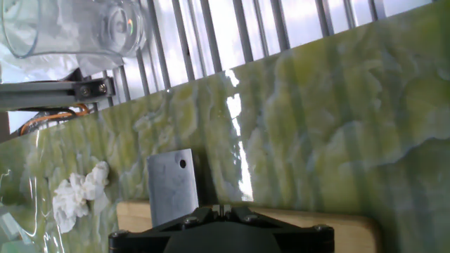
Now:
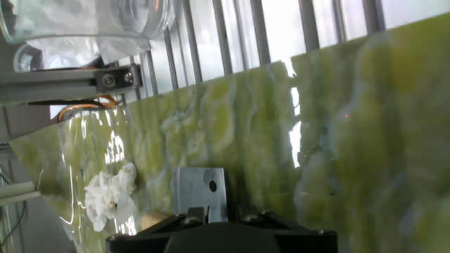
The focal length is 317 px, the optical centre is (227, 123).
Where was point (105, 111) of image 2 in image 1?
[76, 119]
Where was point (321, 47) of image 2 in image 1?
[254, 60]
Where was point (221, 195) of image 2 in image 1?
[189, 169]
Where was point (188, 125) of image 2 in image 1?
[158, 122]
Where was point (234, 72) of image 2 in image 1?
[196, 79]
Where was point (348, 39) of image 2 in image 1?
[269, 55]
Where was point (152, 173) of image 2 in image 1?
[126, 165]
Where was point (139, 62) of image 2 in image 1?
[112, 75]
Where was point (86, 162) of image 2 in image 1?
[52, 170]
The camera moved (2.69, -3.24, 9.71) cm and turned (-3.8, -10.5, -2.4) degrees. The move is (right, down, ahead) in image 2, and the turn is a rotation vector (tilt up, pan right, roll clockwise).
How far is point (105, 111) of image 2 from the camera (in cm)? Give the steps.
In image 1: (76, 119)
Lens distortion: small
With the camera's turn undone = (76, 119) rotated by (3.8, 10.5, 2.4) degrees = (143, 94)
Shift in x = 143 - 105 = 38 px
Pixels from centre = 143 - 227 = -84 px
Depth = (focal length * move right - pixels from centre * move ahead) / shift = (317 * 2.69 - (-84) * 9.71) / 38 = (852.73 - (-815.64)) / 38 = 1668.37 / 38 = 43.9 cm
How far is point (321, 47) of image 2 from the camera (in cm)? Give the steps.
In image 1: (254, 60)
Lens distortion: small
With the camera's turn undone = (254, 60) rotated by (3.8, 10.5, 2.4) degrees = (318, 38)
Shift in y = 38 - 47 = -9 px, too small to triangulate
Depth by eye ~ 19.8 cm
